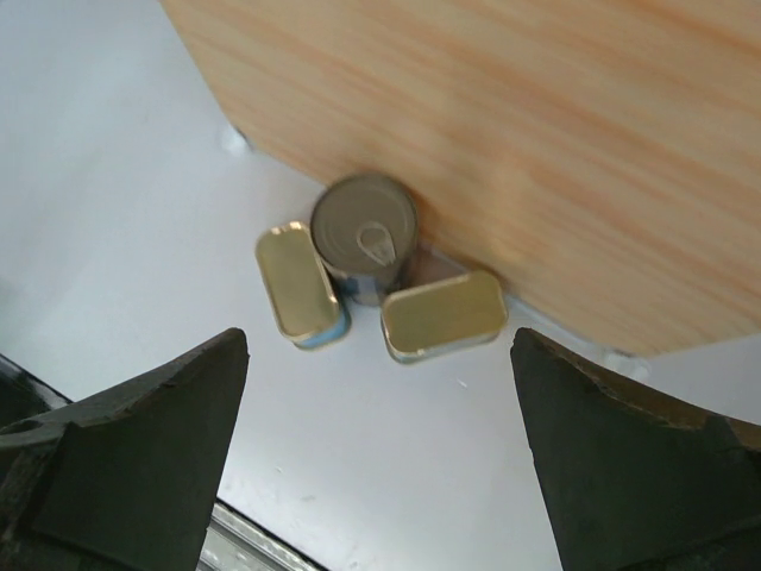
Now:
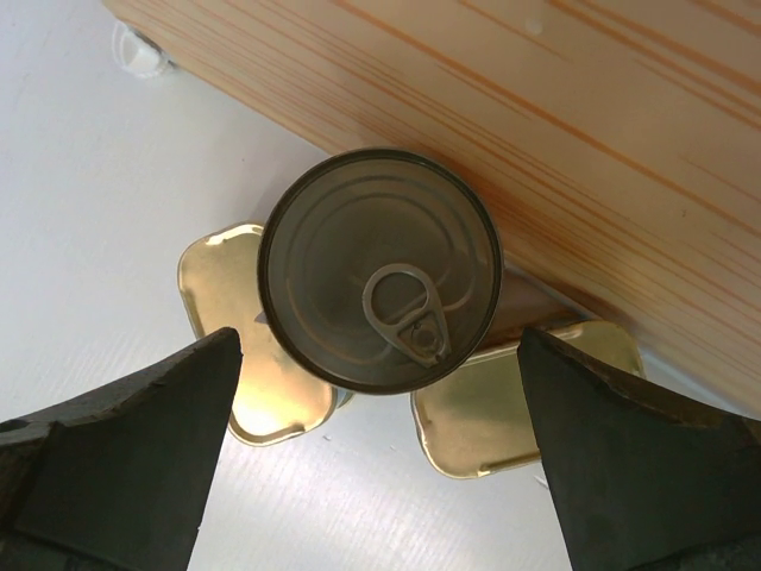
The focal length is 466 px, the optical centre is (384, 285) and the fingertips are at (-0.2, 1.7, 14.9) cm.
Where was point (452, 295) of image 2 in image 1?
[396, 235]
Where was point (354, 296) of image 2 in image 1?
[353, 237]
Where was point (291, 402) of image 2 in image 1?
[316, 315]
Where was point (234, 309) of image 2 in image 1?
[286, 267]
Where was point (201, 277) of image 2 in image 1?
[269, 251]
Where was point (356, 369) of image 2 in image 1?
[353, 267]
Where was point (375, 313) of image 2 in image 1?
[362, 244]
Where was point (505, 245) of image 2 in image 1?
[431, 237]
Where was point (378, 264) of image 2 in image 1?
[363, 223]
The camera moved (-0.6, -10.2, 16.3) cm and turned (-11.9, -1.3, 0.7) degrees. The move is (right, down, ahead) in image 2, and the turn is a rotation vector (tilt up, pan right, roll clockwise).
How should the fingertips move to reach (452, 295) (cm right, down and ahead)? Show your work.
Match in image 1: (396, 235)
Lens distortion: small
Corrected for the turn = (396, 235) rotated by (11.9, 1.3, -0.7) degrees = (406, 133)
Disparity in y = 133 - 295 = -162 px
Pixels from centre = 133 - 285 = -152 px
Depth = (focal length · move down - pixels from centre · move ahead) / disparity = (466 · (-10.2) - (-152) · 16.3) / (-162) = (-4753.2 - (-2477.6)) / (-162) = -2275.6 / (-162) = 14.0 cm
Right of the camera = (x - centre x) · depth / focal length = (452 - 384) · 14.0 / 466 = 2.0 cm
Down from the camera = (y - centre y) · depth / focal length = (295 - 285) · 14.0 / 466 = 0.3 cm
From the fingertips = (right, down, depth) - fingertips = (2.0, 0.3, 14.0) - (-0.2, 1.7, 14.9) = (2.2, -1.4, -0.9) cm
If I closed now, would that point be between the fingertips? maybe
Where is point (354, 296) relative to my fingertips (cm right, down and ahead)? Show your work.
Match in image 1: (353, 237)
Lens distortion: small
Corrected for the turn = (353, 237) rotated by (11.9, 1.3, -0.7) degrees = (361, 136)
Disparity in y = 136 - 296 = -160 px
Pixels from centre = 136 - 285 = -149 px
Depth = (focal length · move down - pixels from centre · move ahead) / disparity = (466 · (-10.2) - (-149) · 16.3) / (-160) = (-4753.2 - (-2428.7)) / (-160) = -2324.5 / (-160) = 14.5 cm
Right of the camera = (x - centre x) · depth / focal length = (354 - 384) · 14.5 / 466 = -0.9 cm
Down from the camera = (y - centre y) · depth / focal length = (296 - 285) · 14.5 / 466 = 0.3 cm
From the fingertips = (right, down, depth) - fingertips = (-0.9, 0.3, 14.5) - (-0.2, 1.7, 14.9) = (-0.7, -1.4, -0.4) cm
If I closed now, would that point be between the fingertips? maybe
